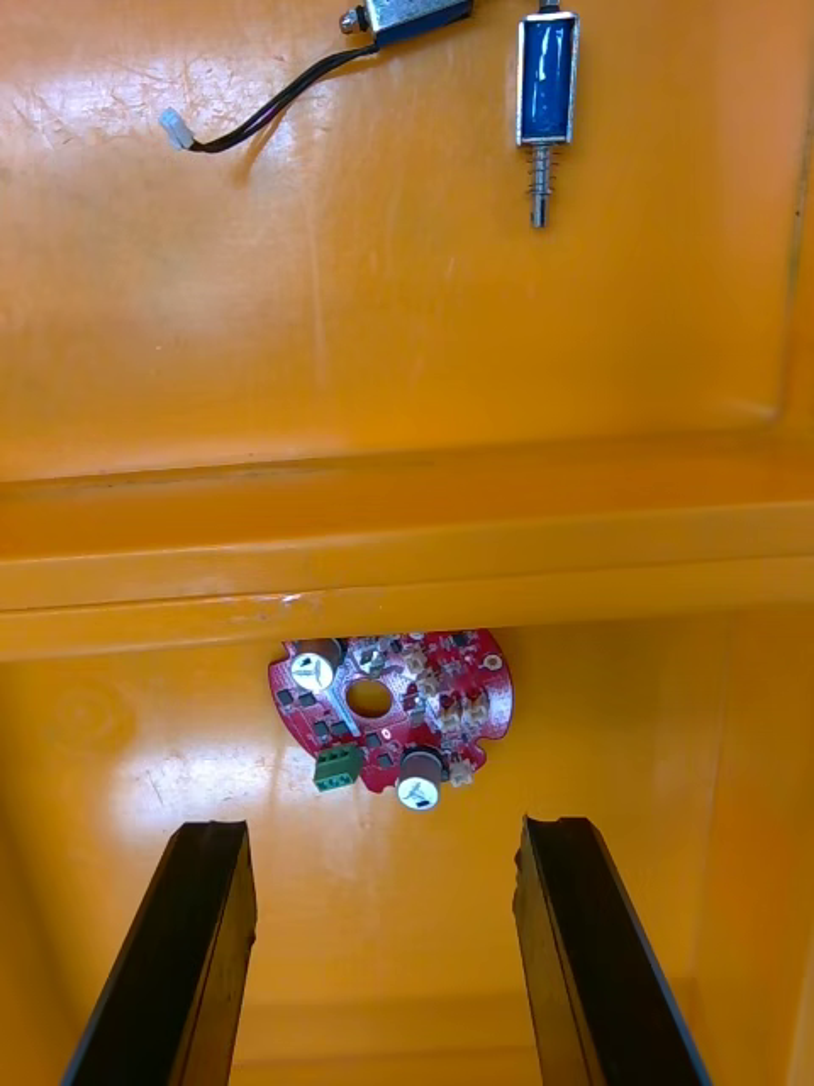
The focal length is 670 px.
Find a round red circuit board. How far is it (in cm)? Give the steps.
Location: (390, 713)
Edges: (286, 730), (513, 717)
Apparent size = √((513 - 286)² + (730 - 717)²) = 227 px
True size ≈ 8.8 cm
Distance = focal length × true size / apparent size = 670 × 8.8 / 227 = 26.0 cm
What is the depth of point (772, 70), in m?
0.192
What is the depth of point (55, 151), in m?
0.198
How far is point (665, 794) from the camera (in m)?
0.276
